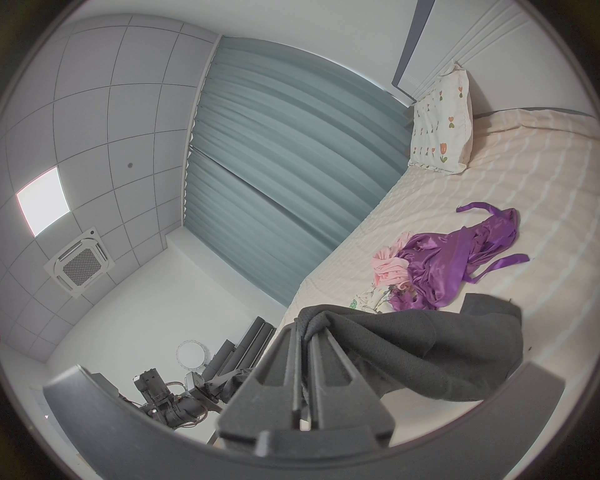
depth from camera for the spot at (x=353, y=197)
In cm, please. -> 157
Need to know the nearer one: the spot at (x=340, y=114) or the spot at (x=296, y=171). -> spot at (x=340, y=114)
Checking: how far is the spot at (x=353, y=197) from the spot at (x=296, y=171) (cm)? -> 66
what is distance of the spot at (x=219, y=203) to the camera
In cm, please. -> 229
Which one is farther, camera-wise: the spot at (x=262, y=307) or the spot at (x=313, y=222)? -> spot at (x=262, y=307)
Estimate the distance between the camera and the spot at (x=232, y=360). In cm, please. -> 195
